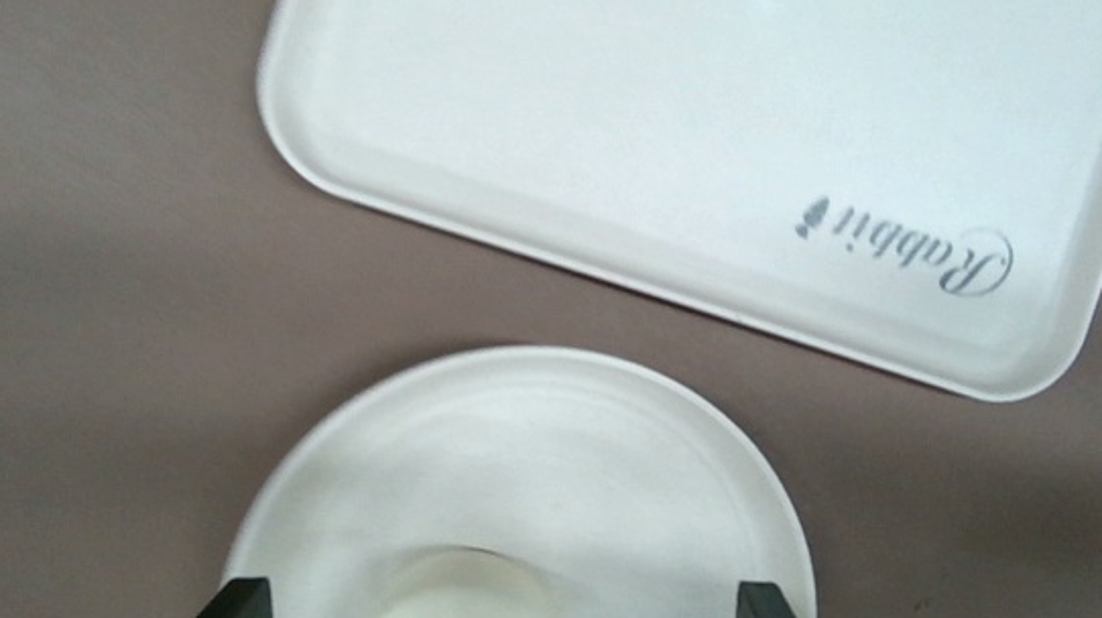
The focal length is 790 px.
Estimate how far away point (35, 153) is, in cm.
24.8
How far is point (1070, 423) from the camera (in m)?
0.305
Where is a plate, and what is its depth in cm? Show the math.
Location: (576, 464)
Endpoints: (271, 577), (812, 577)
Apparent size = 812 - 271 = 541 px
Actual size ≈ 18.2 cm
Distance = focal length * actual size / apparent size = 790 * 18.2 / 541 = 26.6 cm
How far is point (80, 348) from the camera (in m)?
0.255
